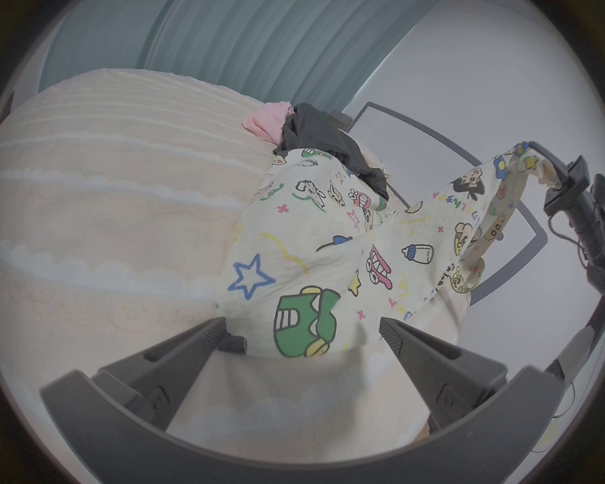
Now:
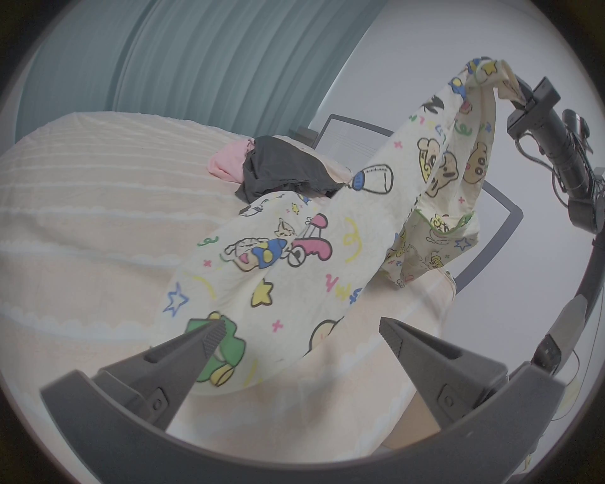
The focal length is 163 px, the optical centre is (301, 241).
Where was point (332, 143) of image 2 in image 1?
[366, 130]
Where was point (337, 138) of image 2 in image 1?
[372, 127]
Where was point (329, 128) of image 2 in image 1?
[364, 115]
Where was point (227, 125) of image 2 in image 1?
[260, 97]
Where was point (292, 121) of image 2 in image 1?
[327, 103]
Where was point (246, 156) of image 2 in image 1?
[286, 118]
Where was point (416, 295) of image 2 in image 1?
[440, 298]
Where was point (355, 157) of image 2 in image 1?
[388, 148]
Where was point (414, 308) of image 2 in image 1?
[440, 307]
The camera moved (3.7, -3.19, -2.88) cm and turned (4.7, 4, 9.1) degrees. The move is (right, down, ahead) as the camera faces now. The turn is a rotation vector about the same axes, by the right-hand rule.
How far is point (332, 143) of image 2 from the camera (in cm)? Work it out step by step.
In image 1: (366, 130)
Lens distortion: too large to triangulate
Estimated depth ≈ 116.6 cm
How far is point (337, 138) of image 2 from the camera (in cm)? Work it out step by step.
In image 1: (372, 127)
Lens distortion: too large to triangulate
Estimated depth ≈ 112.6 cm
